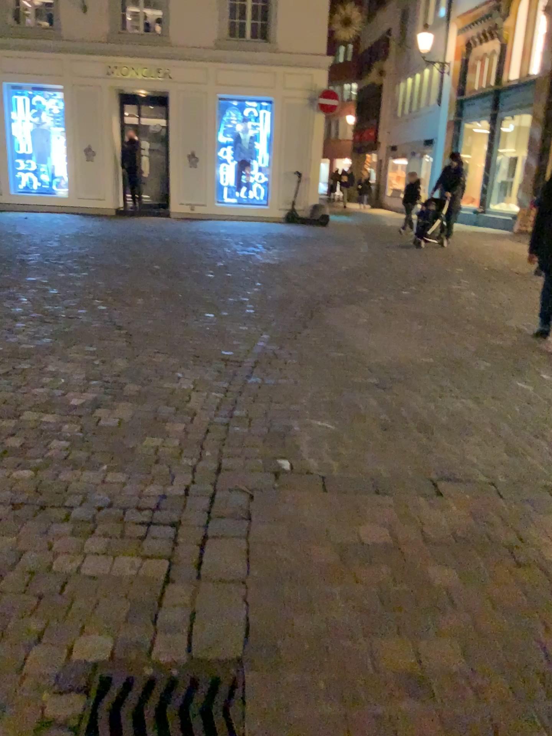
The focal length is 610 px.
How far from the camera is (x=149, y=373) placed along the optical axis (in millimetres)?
3807

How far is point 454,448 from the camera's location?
2.94 meters

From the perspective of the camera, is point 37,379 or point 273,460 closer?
point 273,460

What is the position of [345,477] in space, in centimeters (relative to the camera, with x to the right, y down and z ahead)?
(30, 51, 265)

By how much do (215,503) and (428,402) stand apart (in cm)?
160

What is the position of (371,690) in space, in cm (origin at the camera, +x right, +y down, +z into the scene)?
(25, 84, 156)

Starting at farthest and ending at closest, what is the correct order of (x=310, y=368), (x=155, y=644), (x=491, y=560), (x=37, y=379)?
(x=310, y=368)
(x=37, y=379)
(x=491, y=560)
(x=155, y=644)

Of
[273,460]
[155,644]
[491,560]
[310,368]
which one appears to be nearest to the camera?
[155,644]

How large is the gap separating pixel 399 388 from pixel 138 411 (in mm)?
1574

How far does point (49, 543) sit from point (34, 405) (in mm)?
1307

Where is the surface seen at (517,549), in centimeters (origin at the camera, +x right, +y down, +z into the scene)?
(86, 67, 216)

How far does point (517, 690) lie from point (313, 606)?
0.59 meters

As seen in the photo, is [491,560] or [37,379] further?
[37,379]

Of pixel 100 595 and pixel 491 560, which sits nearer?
pixel 100 595

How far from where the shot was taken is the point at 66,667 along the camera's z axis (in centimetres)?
160

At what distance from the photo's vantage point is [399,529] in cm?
227

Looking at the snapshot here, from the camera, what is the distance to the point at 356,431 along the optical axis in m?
3.12

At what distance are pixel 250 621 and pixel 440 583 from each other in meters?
0.63

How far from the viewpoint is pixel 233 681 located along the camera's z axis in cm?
159

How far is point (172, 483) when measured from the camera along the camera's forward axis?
256 centimetres

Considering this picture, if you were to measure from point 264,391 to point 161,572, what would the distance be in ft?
5.76

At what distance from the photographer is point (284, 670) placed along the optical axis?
1.62 metres

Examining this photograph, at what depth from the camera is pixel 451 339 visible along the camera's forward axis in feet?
15.8
